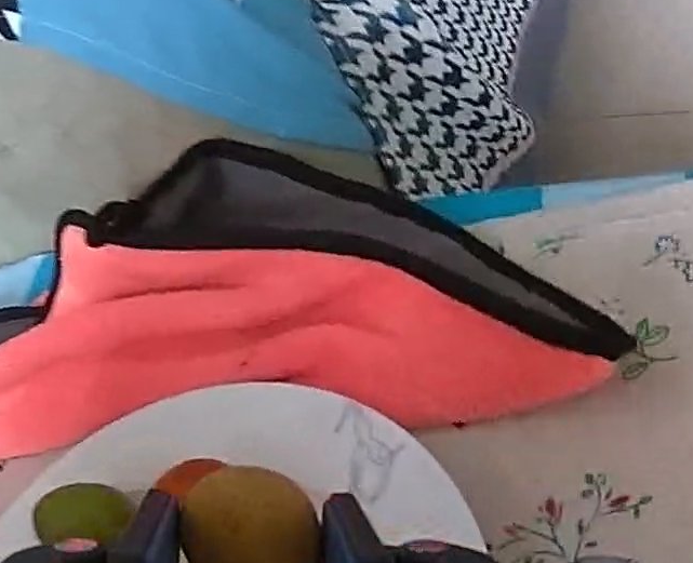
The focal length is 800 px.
In this image, the depth of the surface at 248,222 is roughly 31.2 centimeters.
The surface at 154,244 and the surface at 325,171 differ in depth, and the closer of them is the surface at 154,244.
Between the surface at 612,161 and the surface at 477,95, the lens is nearest to the surface at 477,95.
The surface at 101,179 has a depth from the camera of 38.1 centimeters.
